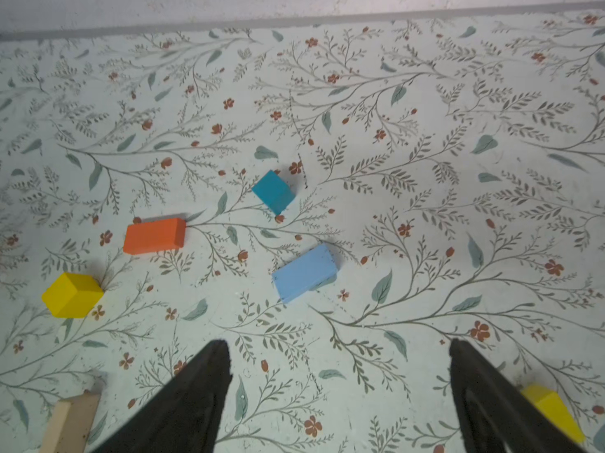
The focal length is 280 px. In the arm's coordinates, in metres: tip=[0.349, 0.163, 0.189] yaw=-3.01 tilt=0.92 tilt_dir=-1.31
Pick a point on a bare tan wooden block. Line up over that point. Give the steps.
Bare tan wooden block: at (69, 426)
Going straight down, the gripper lands at: (367, 345)
Offset right in the image ≈ -0.257 m
Offset up in the image ≈ -0.059 m
Image right, in the arm's axes = (cos(yaw), sin(yaw)) = (cos(-3.01), sin(-3.01)) = (-0.991, -0.131)
Image up, in the arm's axes = (-sin(yaw), cos(yaw)) = (0.131, -0.991)
Move = offset right × image right + offset up × image up = -0.257 × (-0.991, -0.131) + (-0.059) × (0.131, -0.991) = (0.247, 0.092) m
Goal = tip + move = (0.349, 0.163) + (0.247, 0.092) = (0.596, 0.255) m
Distance to move = √(0.247² + 0.092²) = 0.264 m
Lined up before the move (within 0.02 m)? 0.264 ≥ 0.02, so no
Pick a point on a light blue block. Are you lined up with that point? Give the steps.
Light blue block: at (308, 272)
Going straight down, the gripper lands at: (367, 345)
Offset right in the image ≈ -0.054 m
Offset up in the image ≈ 0.060 m
Image right, in the arm's axes = (cos(yaw), sin(yaw)) = (cos(-3.01), sin(-3.01)) = (-0.991, -0.131)
Image up, in the arm's axes = (-sin(yaw), cos(yaw)) = (0.131, -0.991)
Move = offset right × image right + offset up × image up = -0.054 × (-0.991, -0.131) + 0.060 × (0.131, -0.991) = (0.061, -0.052) m
Goal = tip + move = (0.349, 0.163) + (0.061, -0.052) = (0.410, 0.111) m
Distance to move = √(0.061² + (-0.052)²) = 0.080 m
Lined up (within 0.02 m)? 0.080 ≥ 0.02, so no
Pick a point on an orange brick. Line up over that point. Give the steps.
Orange brick: at (151, 235)
Going straight down, the gripper lands at: (367, 345)
Offset right in the image ≈ -0.230 m
Offset up in the image ≈ 0.101 m
Image right, in the arm's axes = (cos(yaw), sin(yaw)) = (cos(-3.01), sin(-3.01)) = (-0.991, -0.131)
Image up, in the arm's axes = (-sin(yaw), cos(yaw)) = (0.131, -0.991)
Move = offset right × image right + offset up × image up = -0.230 × (-0.991, -0.131) + 0.101 × (0.131, -0.991) = (0.241, -0.070) m
Goal = tip + move = (0.349, 0.163) + (0.241, -0.070) = (0.590, 0.093) m
Distance to move = √(0.241² + (-0.070)²) = 0.251 m
Lined up before the move (within 0.02 m)? 0.251 ≥ 0.02, so no
